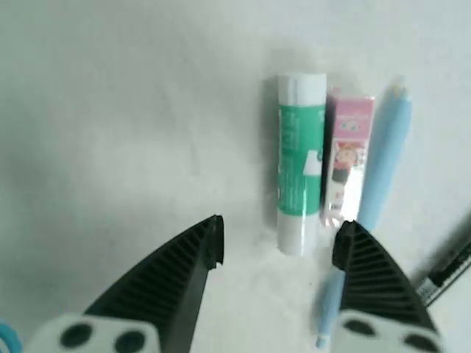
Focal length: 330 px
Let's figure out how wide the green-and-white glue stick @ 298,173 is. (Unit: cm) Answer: Best guess: 2.0 centimeters.
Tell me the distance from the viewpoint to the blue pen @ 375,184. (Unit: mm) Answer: The blue pen @ 375,184 sits about 166 millimeters away.
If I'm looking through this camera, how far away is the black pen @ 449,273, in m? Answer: Looks like 0.179 meters.
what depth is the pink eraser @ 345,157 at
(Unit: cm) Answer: I'd estimate 15.5 centimeters.
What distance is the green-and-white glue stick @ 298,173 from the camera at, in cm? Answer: The depth is 15.2 centimeters.
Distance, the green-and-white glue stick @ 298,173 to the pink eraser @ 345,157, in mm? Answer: Close to 24 millimeters.
